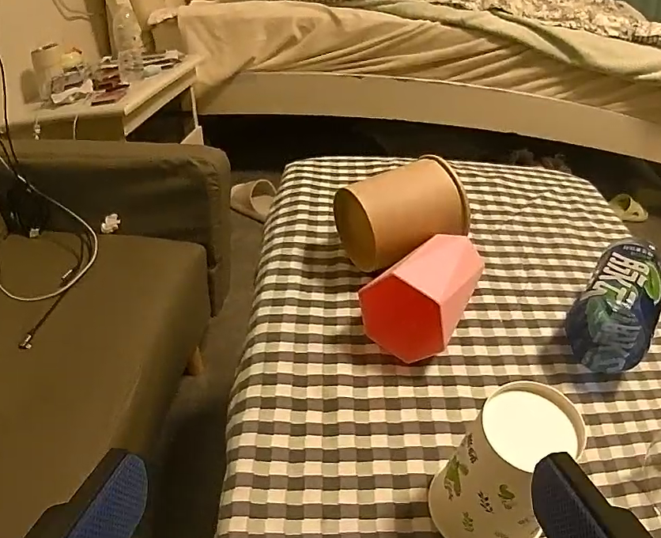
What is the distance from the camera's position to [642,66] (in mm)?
1168

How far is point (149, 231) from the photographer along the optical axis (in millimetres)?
841

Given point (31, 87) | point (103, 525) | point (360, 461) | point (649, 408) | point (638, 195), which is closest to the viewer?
point (103, 525)

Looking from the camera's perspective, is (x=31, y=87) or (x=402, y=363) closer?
(x=402, y=363)

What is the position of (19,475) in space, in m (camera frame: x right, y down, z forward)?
(-0.370, 0.233, 0.450)

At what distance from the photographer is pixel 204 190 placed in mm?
787

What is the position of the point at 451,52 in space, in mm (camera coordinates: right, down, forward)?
(348, -643, 1305)

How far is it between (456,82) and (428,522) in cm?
135.2

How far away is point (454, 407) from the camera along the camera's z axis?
302 mm

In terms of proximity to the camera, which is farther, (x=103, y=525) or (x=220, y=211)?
(x=220, y=211)

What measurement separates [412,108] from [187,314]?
97.1cm

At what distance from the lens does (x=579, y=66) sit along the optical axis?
1.225 m

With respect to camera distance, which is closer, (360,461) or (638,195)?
(360,461)

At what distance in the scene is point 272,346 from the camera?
1.116ft

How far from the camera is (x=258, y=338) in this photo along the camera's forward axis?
34.8 cm

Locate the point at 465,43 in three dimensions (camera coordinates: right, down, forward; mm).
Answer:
(388, -668, 1283)

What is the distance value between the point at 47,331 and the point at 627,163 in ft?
6.696

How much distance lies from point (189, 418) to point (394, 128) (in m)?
1.173

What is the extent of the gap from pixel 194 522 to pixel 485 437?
0.686m

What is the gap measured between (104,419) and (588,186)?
67.6 centimetres

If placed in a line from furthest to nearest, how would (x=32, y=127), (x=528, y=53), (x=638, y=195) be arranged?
(x=638, y=195)
(x=528, y=53)
(x=32, y=127)

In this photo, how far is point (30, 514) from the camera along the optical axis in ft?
1.363

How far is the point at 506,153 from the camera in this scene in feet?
5.274
